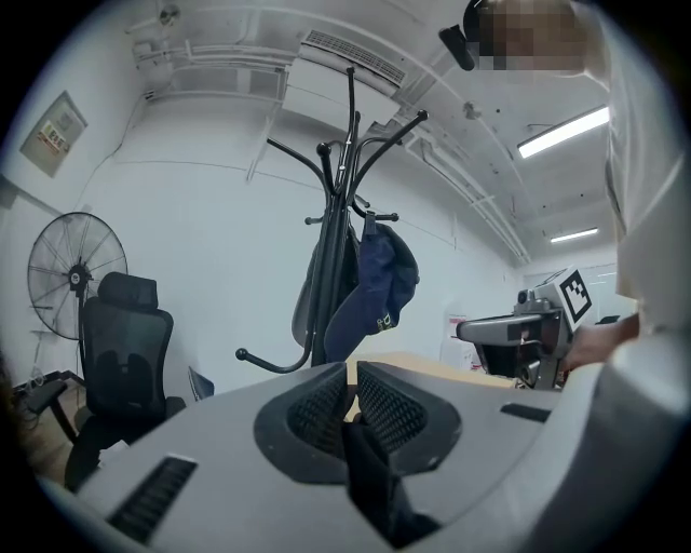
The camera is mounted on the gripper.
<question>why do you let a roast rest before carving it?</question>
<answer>so it keeps its juices</answer>
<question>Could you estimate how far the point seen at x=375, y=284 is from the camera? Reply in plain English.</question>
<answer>Estimated at 26.9cm.</answer>
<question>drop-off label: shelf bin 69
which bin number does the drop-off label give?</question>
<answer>bin 69</answer>
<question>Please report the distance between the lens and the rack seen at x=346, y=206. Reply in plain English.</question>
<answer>30.4cm, roughly.</answer>
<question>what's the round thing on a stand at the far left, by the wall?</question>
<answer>a fan</answer>
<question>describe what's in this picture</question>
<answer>A fisheye view past a gripper's fingers shows a black coat stand with a navy cap hanging on it, a mesh office chair and a fan on the left, and a person on the right by a device with a black-and-white marker.</answer>
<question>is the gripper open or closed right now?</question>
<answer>It looks closed or very nearly closed.</answer>
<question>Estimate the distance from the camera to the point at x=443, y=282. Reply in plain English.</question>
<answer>The point at x=443, y=282 sits about 198.4cm away.</answer>
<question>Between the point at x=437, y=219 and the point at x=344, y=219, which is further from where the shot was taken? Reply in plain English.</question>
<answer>the point at x=437, y=219</answer>
